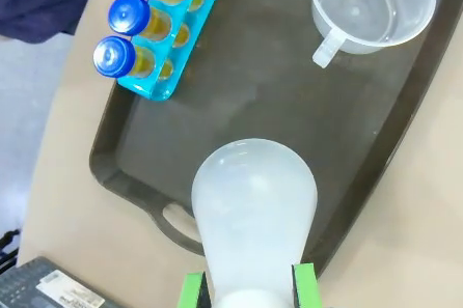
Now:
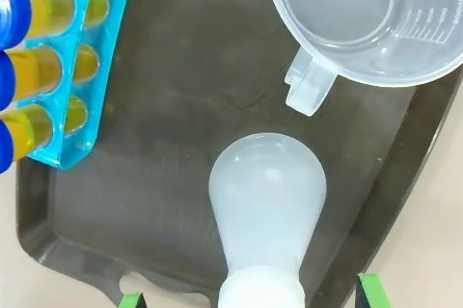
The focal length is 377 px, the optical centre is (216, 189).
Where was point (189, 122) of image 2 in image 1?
[242, 88]
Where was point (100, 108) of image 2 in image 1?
[181, 70]
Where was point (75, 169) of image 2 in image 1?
[149, 113]
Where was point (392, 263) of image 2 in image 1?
[380, 225]
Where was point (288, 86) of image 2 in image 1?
[314, 72]
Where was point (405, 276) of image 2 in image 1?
[390, 239]
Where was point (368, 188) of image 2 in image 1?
[364, 155]
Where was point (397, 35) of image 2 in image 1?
[390, 45]
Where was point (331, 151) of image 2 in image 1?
[339, 123]
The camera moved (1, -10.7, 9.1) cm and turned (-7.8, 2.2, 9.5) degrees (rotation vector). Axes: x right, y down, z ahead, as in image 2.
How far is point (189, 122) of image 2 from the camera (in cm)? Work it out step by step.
Same point in image 1: (242, 88)
Lens distortion: small
Without the rotation = (242, 88) rotated by (7.8, -2.2, -9.5) degrees = (206, 29)
Parallax in y = 29 - 122 = -93 px
Pixels from centre = 29 - 189 = -160 px
Depth = (focal length * move down - pixels from centre * move ahead) / parallax = (377 * (-10.7) - (-160) * 9.1) / (-93) = (-4033.9 - (-1456)) / (-93) = -2577.9 / (-93) = 27.7 cm
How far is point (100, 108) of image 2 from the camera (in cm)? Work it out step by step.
Same point in image 1: (181, 70)
Lens distortion: too large to triangulate
Depth by eye: about 25.9 cm
